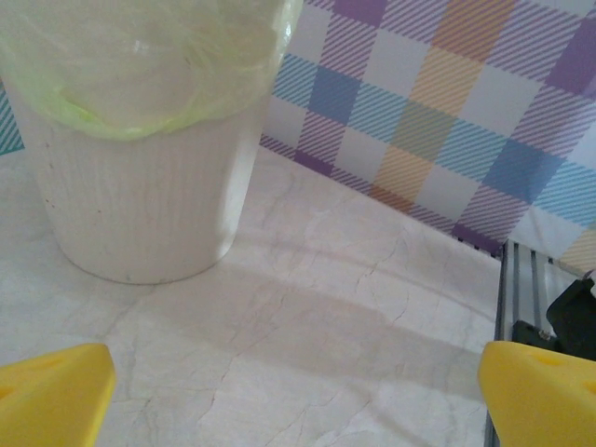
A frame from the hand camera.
So is the point at <266, 270> further from the camera than 70 centimetres, would you say? Reply YES or NO. -> NO
Depth to the point at <562, 307>, please. Use centimeters. Use a full sentence. -> Seen from the camera, the point at <562, 307> lies at a depth of 34.7 centimetres.
At what distance from the camera does the point at <241, 282> appear, in centimeters? Use a full sentence. -> The point at <241, 282> sits 43.7 centimetres from the camera.
Judge whether the point at <66, 266> lies more than 85 centimetres away from the camera. Reply YES or NO. -> NO
